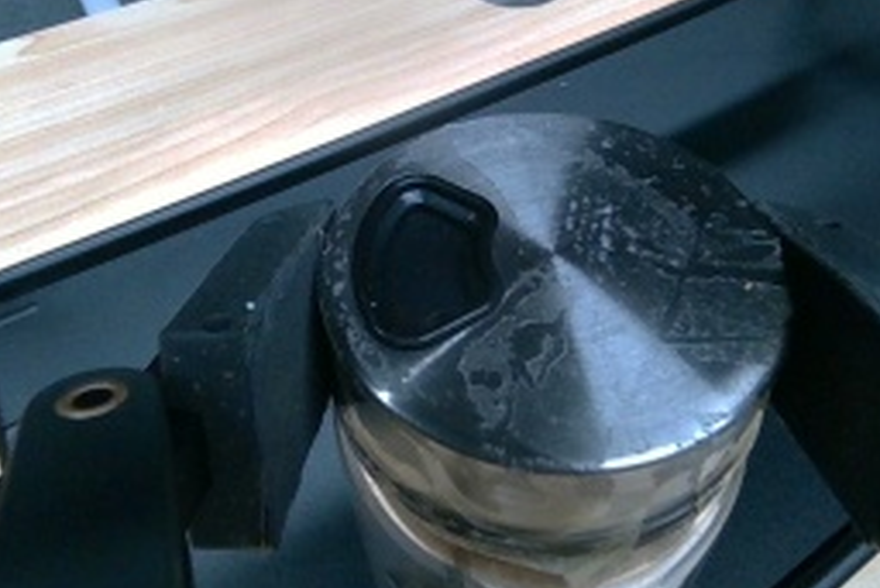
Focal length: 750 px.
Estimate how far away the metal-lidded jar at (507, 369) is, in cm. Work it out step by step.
Real span ≈ 4.3 cm
Opposite edges: (338, 369), (771, 369)
Span in the image = 771 - 338 = 433 px
Depth = focal length · real span / span in the image = 750 · 4.3 / 433 = 7.4 cm
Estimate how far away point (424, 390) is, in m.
0.07
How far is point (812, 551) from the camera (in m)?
0.17
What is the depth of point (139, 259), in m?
0.23
